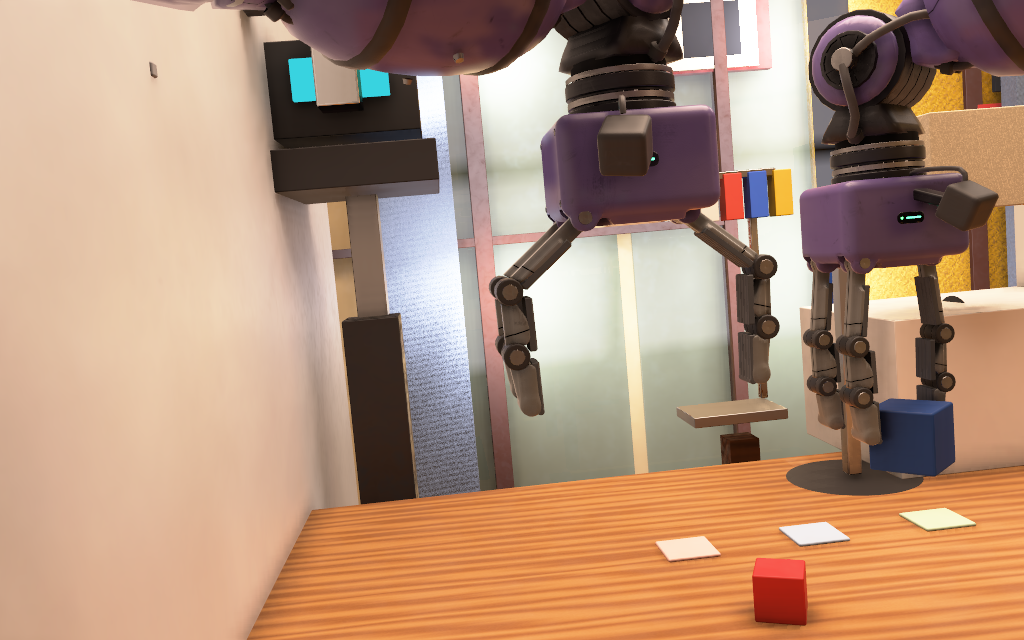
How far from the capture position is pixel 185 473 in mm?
687

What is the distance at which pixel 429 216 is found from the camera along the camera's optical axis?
267.9 centimetres

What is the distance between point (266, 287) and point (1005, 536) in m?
0.915

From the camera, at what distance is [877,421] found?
57.9cm

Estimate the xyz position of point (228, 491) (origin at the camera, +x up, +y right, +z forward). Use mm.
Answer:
(-167, -275, 808)

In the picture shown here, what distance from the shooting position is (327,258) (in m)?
1.674

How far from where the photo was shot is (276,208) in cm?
118.7

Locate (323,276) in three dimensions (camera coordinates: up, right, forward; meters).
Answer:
(0.083, -0.361, 1.594)

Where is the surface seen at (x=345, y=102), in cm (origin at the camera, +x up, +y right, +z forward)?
(30.2, -23.1, 115.4)

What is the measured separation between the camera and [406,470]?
1347 mm

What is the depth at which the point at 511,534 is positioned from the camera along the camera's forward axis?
1.059 meters

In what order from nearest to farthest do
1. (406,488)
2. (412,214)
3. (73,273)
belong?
(73,273) → (406,488) → (412,214)

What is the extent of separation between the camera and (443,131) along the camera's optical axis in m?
2.662

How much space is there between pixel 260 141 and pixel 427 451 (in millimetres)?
1753

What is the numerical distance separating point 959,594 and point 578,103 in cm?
62.6

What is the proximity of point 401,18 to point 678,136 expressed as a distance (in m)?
0.169

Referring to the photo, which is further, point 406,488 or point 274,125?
point 406,488

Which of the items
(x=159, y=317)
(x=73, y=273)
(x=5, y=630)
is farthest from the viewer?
(x=159, y=317)

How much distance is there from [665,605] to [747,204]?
1019mm

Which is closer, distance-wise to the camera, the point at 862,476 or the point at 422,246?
the point at 862,476

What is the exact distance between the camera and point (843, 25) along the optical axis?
0.578m

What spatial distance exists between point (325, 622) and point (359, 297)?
638 mm

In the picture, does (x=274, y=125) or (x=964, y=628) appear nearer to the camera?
(x=964, y=628)
